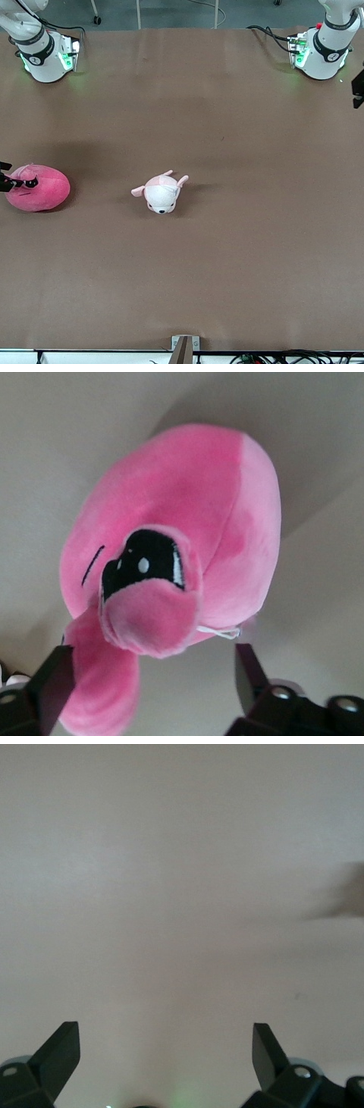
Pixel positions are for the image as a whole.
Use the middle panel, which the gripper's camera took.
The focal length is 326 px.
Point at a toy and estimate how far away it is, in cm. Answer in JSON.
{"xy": [190, 510], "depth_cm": 17.0}
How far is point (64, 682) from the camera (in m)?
0.140
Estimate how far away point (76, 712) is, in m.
0.148
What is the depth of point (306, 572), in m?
0.326
